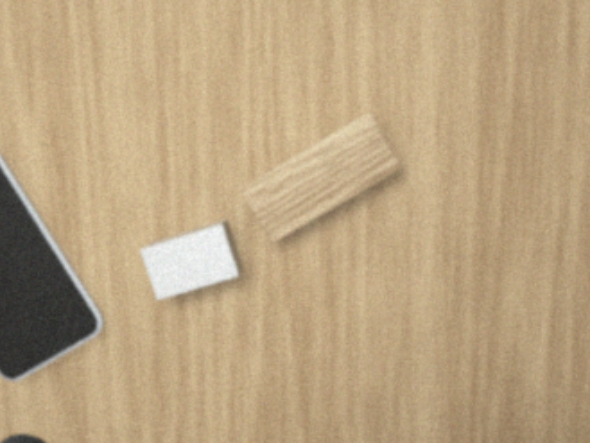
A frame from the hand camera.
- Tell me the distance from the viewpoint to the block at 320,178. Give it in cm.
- About 38.9 cm from the camera.
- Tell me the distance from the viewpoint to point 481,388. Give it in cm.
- About 42.3 cm from the camera.
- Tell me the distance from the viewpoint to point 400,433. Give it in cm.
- About 42.7 cm from the camera.
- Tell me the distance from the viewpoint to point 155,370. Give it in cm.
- About 42.5 cm from the camera.
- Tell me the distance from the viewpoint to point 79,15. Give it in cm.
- About 40.3 cm from the camera.
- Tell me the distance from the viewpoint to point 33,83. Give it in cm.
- About 40.7 cm from the camera.
